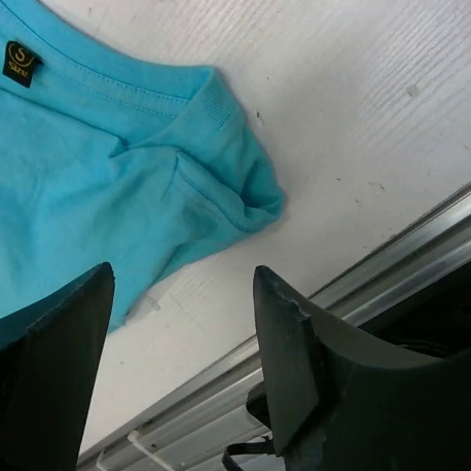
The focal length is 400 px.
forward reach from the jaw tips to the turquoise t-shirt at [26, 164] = 84 millimetres
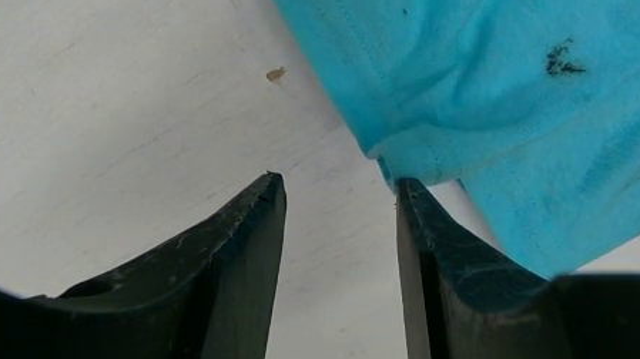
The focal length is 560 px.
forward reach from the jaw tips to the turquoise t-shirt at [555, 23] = 50 millimetres
